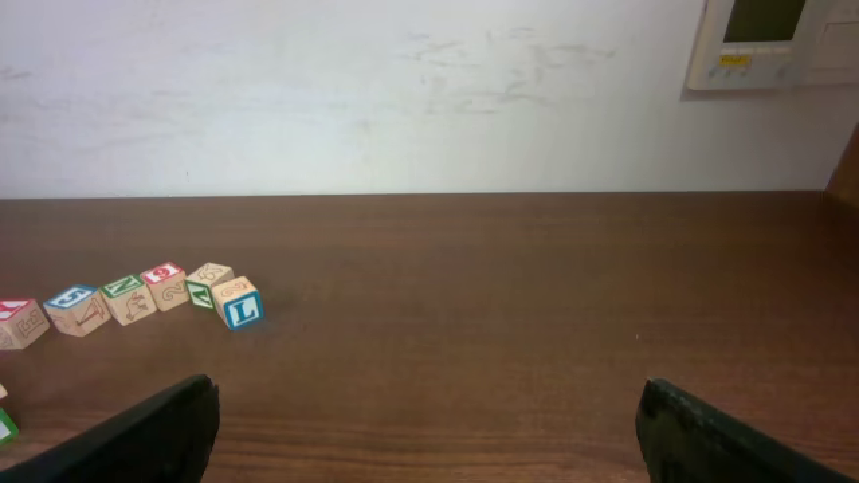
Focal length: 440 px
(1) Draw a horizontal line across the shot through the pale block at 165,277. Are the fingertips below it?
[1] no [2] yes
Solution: [2] yes
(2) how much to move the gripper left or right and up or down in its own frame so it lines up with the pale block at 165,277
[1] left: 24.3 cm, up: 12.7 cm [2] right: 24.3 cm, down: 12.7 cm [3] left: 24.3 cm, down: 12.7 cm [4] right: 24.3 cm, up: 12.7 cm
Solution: [3] left: 24.3 cm, down: 12.7 cm
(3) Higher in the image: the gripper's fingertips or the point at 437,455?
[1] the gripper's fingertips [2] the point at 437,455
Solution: [1] the gripper's fingertips
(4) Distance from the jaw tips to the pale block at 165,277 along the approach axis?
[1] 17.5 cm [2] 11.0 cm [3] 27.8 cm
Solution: [3] 27.8 cm
